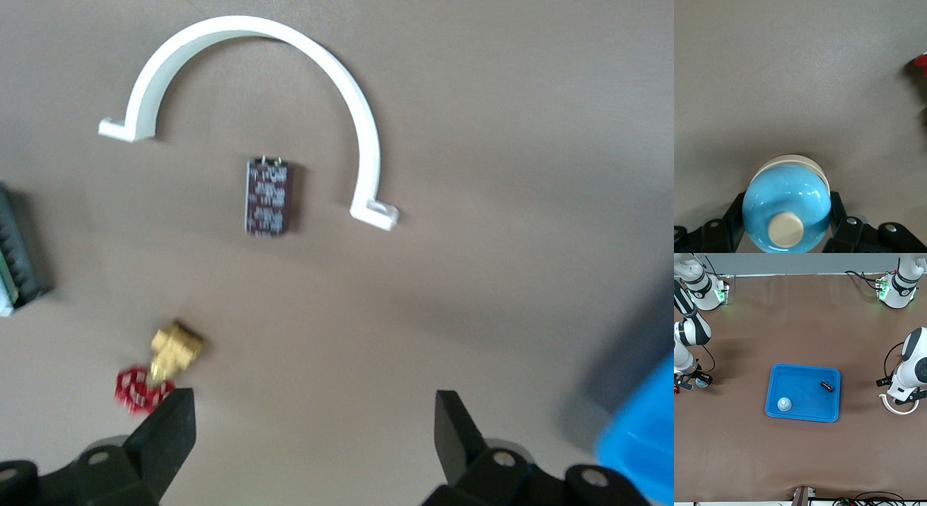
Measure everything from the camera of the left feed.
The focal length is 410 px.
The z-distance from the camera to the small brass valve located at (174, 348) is 324 millimetres.
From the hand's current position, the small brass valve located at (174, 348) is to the left.
